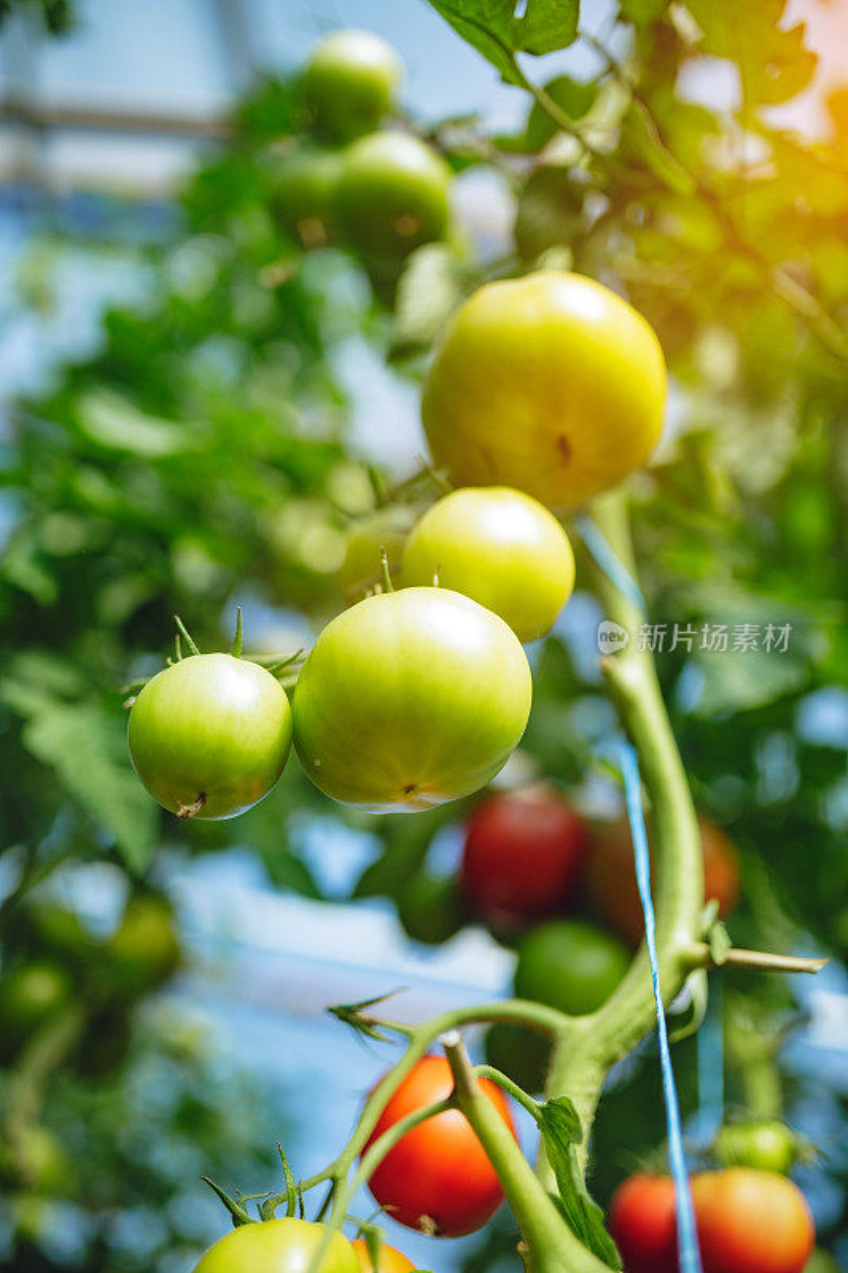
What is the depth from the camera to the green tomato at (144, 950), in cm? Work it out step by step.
Opposite edges: (144, 895), (144, 991)
Physical span across the line of sight ~ 9.4 cm
Span in the image = 991 - 895 = 96 px
Focal length ~ 1060 px
Depth = focal length * physical span / span in the image = 1060 * 9.4 / 96 = 103.8 cm
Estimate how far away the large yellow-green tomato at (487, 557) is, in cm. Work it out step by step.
Opposite edges: (417, 523), (570, 597)
Physical span across the line of sight ~ 6.9 cm
Span in the image = sqrt((570 - 417)**2 + (597 - 523)**2) = 170 px
Depth = focal length * physical span / span in the image = 1060 * 6.9 / 170 = 43.0 cm
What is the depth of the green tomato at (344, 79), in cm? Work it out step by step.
Opposite edges: (346, 30), (346, 143)
Physical span across the line of sight ~ 8.6 cm
Span in the image = 143 - 30 = 113 px
Depth = focal length * physical span / span in the image = 1060 * 8.6 / 113 = 80.7 cm
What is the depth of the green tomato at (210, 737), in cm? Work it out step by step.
Opposite edges: (209, 653), (209, 820)
Physical span across the line of sight ~ 5.6 cm
Span in the image = 820 - 653 = 167 px
Depth = focal length * physical span / span in the image = 1060 * 5.6 / 167 = 35.5 cm
